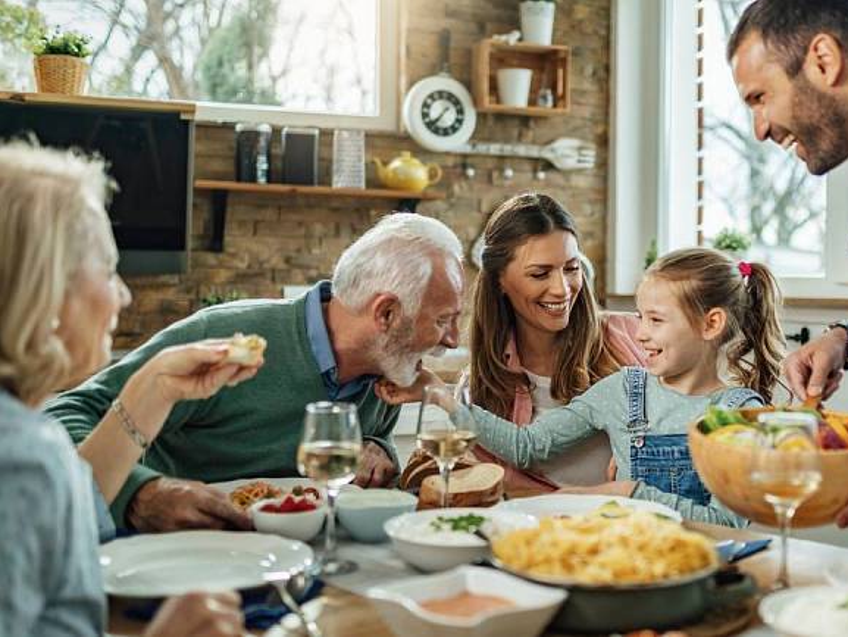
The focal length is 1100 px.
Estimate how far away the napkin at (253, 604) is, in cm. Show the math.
Edges: (108, 616), (319, 596)
Actual size ≈ 24.7 cm
Apparent size = √((319 − 108)² + (616 − 596)²) = 212 px
Depth = focal length × actual size / apparent size = 1100 × 24.7 / 212 = 128.2 cm
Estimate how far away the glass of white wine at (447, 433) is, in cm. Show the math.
Edges: (426, 371), (446, 506)
Actual size ≈ 20.3 cm
Apparent size = √((446 − 426)² + (506 − 371)²) = 136 px
Depth = focal length × actual size / apparent size = 1100 × 20.3 / 136 = 164.2 cm
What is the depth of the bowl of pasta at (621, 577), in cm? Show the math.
Edges: (492, 564), (720, 550)
Actual size ≈ 25.1 cm
Apparent size = √((720 − 492)² + (564 − 550)²) = 228 px
Depth = focal length × actual size / apparent size = 1100 × 25.1 / 228 = 121.1 cm
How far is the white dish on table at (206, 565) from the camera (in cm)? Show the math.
Edges: (103, 570), (314, 554)
Actual size ≈ 27.8 cm
Apparent size = √((314 − 103)² + (570 − 554)²) = 212 px
Depth = focal length × actual size / apparent size = 1100 × 27.8 / 212 = 144.2 cm
